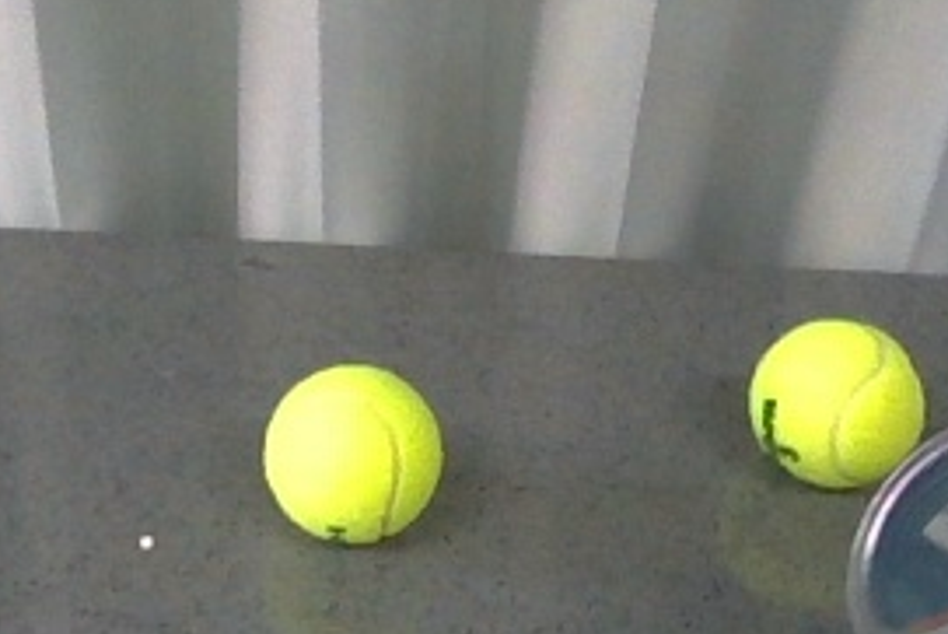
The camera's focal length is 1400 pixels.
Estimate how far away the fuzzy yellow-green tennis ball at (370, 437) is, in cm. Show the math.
Real span ≈ 6.5 cm
Opposite edges: (290, 518), (414, 394)
Apparent span = √((414 - 290)² + (518 - 394)²) = 175 px
Distance from the camera = focal length · real span / apparent span = 1400 · 6.5 / 175 = 52.0 cm
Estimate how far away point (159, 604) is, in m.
0.503
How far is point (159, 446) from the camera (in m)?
0.585
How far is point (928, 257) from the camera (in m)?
0.748
